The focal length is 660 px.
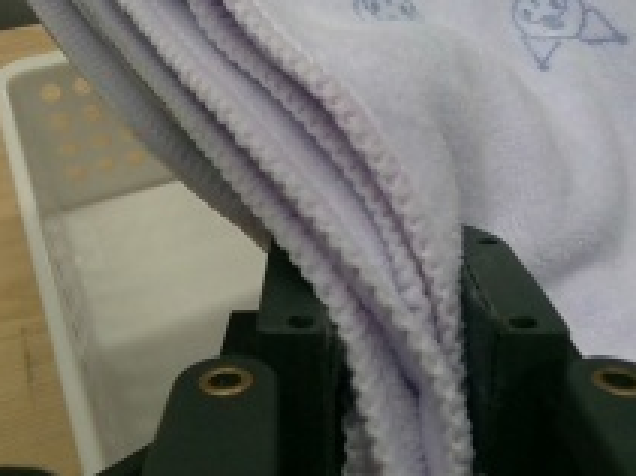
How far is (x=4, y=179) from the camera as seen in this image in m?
0.362

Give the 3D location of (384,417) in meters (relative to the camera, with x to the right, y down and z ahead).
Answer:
(0.008, 0.023, 0.083)

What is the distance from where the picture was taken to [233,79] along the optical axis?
0.296ft

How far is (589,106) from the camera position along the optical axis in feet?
0.440

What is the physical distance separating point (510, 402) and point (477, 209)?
37 millimetres

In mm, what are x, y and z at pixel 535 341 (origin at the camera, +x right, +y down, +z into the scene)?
(25, 12, 75)

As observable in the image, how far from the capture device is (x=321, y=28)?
0.098 metres

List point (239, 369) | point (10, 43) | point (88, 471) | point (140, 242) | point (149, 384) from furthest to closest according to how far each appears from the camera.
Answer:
1. point (10, 43)
2. point (140, 242)
3. point (149, 384)
4. point (88, 471)
5. point (239, 369)

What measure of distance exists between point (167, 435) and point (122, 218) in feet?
0.967

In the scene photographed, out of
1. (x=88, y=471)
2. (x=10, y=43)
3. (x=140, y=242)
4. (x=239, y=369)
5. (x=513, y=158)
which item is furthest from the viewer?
(x=10, y=43)

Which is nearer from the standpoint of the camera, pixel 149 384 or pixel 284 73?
pixel 284 73

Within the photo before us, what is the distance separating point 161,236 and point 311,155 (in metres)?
0.259

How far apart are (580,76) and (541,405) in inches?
3.57

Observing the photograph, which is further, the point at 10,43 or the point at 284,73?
the point at 10,43

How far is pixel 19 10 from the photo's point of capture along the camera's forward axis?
155.1 cm

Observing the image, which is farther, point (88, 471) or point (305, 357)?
point (88, 471)

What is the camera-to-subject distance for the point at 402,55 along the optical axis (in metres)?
0.102

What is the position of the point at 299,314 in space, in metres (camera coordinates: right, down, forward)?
(-0.002, 0.009, 0.081)

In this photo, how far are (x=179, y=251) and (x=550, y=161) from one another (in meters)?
0.240

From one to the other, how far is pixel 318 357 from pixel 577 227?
0.197ft

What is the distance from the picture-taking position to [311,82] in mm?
88

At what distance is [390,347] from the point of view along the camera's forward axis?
86 mm

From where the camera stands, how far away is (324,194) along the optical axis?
8.7 centimetres
